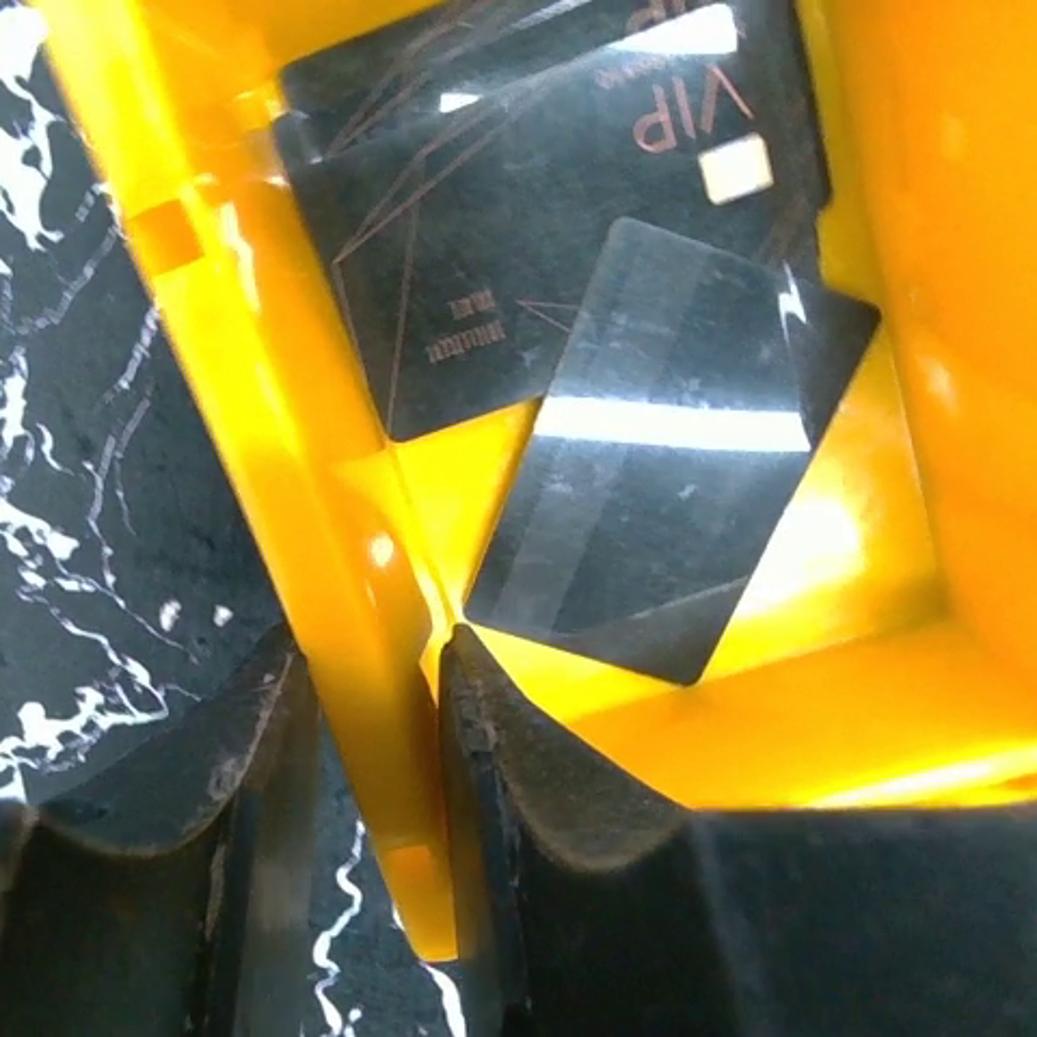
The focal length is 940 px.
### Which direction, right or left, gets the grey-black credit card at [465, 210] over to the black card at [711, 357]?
Right

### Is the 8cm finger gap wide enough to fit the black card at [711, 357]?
Yep

